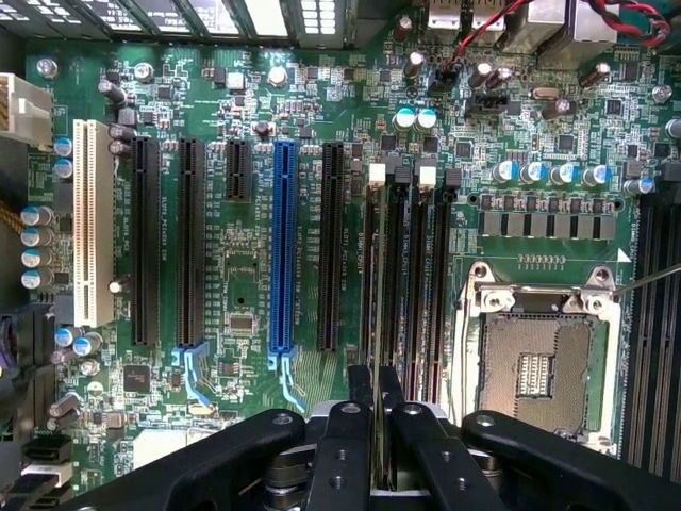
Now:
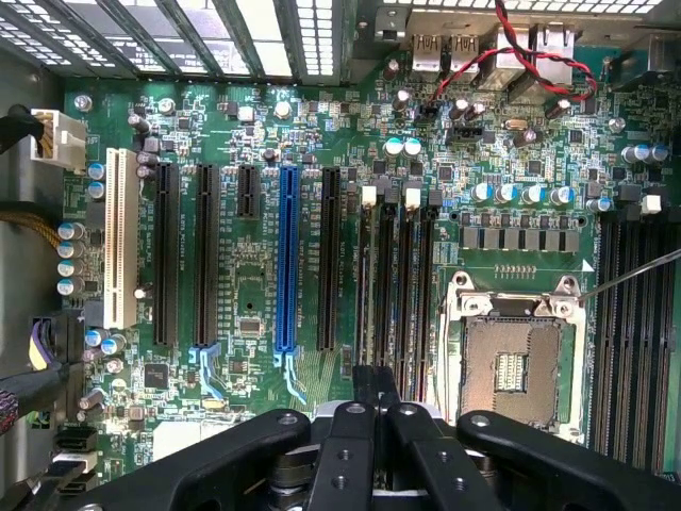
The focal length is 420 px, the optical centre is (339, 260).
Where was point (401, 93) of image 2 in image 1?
[414, 55]
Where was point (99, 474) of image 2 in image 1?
[75, 486]
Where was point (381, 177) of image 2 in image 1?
[390, 154]
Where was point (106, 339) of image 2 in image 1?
[79, 338]
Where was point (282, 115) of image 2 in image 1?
[277, 82]
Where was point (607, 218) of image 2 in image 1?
[647, 202]
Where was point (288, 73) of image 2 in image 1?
[284, 33]
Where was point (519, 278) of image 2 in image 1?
[546, 269]
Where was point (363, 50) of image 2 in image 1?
[370, 8]
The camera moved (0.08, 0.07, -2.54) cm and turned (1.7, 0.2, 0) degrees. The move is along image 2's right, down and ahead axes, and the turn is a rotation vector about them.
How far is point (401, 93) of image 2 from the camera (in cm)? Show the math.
Match in image 1: (414, 55)
Lens distortion: small
With the camera's turn undone = (414, 55) rotated by (-1.7, -0.2, 0) degrees = (411, 70)
Disparity in y = 70 − 93 = -23 px
Pixels from centre = 70 − 260 = -190 px
Depth = (focal length × move down − pixels from centre × move ahead) ÷ disparity = (420 × 0.07 − (-190) × (-2.54)) ÷ (-23) = (29.4 − 482.6) ÷ (-23) = -453.2 ÷ (-23) = 19.7 cm
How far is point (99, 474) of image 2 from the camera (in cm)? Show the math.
Match in image 1: (75, 486)
Lens distortion: small
With the camera's turn undone = (75, 486) rotated by (-1.7, -0.2, 0) degrees = (69, 503)
Disparity in x = 69 − 99 = -30 px
Pixels from centre = 69 − 339 = -270 px
Depth = (focal length × move right − pixels from centre × move ahead) ÷ disparity = (420 × 0.08 − (-270) × (-2.54)) ÷ (-30) = (33.6 − 685.8) ÷ (-30) = -652.2 ÷ (-30) = 21.7 cm
